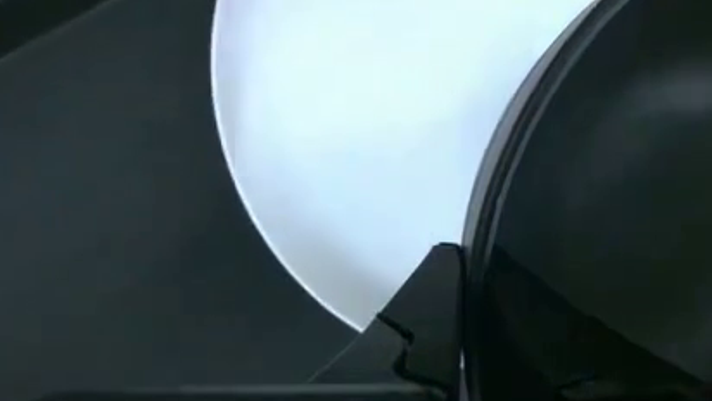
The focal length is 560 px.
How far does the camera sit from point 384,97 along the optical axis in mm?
261

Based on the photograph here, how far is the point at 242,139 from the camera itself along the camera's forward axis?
0.784ft

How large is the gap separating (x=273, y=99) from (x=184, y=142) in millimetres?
43

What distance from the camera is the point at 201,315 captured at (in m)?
0.261

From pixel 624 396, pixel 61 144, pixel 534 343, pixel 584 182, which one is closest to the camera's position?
pixel 624 396

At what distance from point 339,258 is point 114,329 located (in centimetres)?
10.0

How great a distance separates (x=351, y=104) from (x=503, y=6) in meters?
0.090

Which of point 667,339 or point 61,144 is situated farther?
point 61,144

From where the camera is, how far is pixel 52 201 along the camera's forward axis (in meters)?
0.246

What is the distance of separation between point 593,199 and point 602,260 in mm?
15

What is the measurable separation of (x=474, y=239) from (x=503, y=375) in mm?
23

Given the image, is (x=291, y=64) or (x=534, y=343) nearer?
(x=534, y=343)

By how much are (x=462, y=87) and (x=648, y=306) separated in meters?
0.157

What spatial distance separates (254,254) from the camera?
10.30 inches

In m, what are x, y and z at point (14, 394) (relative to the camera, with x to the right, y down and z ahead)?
(-0.140, 0.081, 0.253)

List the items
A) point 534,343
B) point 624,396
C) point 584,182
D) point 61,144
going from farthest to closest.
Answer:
point 61,144, point 584,182, point 534,343, point 624,396

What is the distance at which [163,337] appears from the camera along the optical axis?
26.0 cm

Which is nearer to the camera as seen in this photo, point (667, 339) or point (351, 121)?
point (667, 339)

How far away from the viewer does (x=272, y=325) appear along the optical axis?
267 mm

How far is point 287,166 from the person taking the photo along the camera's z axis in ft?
0.822

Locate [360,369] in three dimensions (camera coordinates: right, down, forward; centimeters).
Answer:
(0.1, 1.8, 6.2)

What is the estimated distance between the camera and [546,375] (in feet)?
0.199

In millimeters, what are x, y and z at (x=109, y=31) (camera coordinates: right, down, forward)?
(-100, -69, 241)
